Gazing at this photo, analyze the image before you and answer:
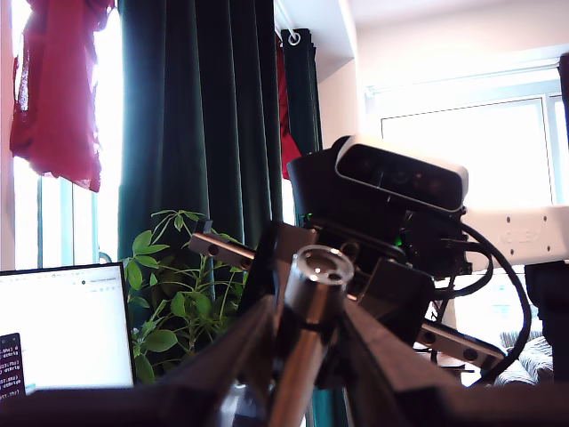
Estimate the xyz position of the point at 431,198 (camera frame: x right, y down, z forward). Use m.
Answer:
(0.081, -0.013, 0.238)

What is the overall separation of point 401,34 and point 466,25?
1.510 ft

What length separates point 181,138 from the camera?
44.87 inches

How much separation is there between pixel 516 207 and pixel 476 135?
2971 mm

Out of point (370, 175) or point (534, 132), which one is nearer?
point (370, 175)

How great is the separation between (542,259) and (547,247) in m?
0.01

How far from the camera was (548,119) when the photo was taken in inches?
118.96

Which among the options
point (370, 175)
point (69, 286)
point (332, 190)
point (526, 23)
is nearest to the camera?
point (370, 175)

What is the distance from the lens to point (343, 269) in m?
0.12

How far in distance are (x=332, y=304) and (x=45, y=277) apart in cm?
49.7

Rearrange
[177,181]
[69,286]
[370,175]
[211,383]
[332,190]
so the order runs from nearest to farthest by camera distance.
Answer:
[211,383]
[370,175]
[332,190]
[69,286]
[177,181]

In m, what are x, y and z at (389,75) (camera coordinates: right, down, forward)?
(0.701, -1.080, 2.973)

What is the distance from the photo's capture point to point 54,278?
50.3 centimetres

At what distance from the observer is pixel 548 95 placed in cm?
305.3

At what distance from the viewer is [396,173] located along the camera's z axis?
0.24m

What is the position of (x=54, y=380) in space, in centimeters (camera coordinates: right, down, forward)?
(-28.3, 18.8, 47.7)

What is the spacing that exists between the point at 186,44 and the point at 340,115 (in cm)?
149.8

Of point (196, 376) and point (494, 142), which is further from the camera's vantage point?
point (494, 142)

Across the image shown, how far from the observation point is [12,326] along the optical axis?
0.45 m

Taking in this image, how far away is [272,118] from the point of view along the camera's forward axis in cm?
185.5

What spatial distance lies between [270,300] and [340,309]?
0.082 feet

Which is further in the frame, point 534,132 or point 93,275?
point 534,132

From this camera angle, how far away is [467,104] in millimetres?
3088
